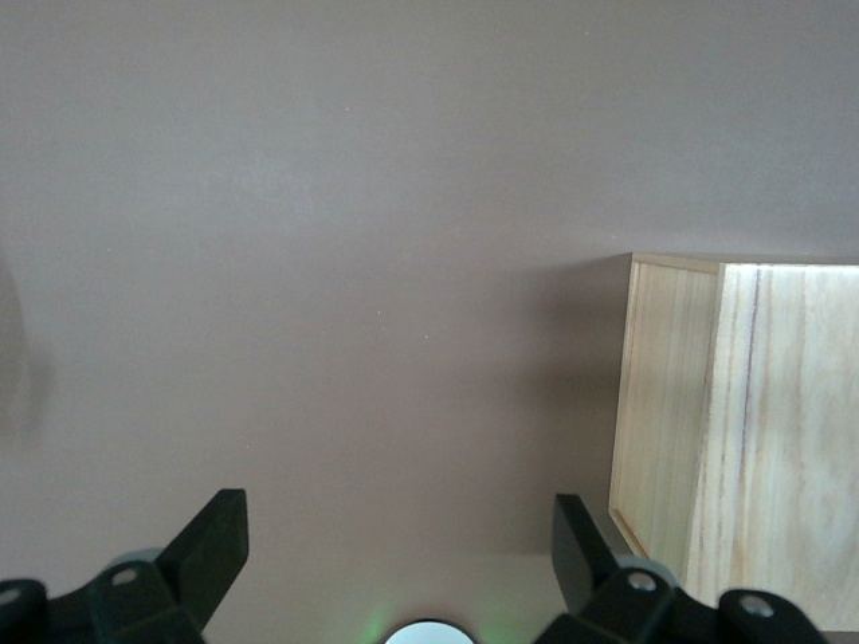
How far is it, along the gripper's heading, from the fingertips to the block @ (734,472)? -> About 287 millimeters
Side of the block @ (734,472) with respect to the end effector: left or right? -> Right
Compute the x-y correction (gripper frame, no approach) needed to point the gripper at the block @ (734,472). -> 277 millimeters to the right; 92 millimeters down
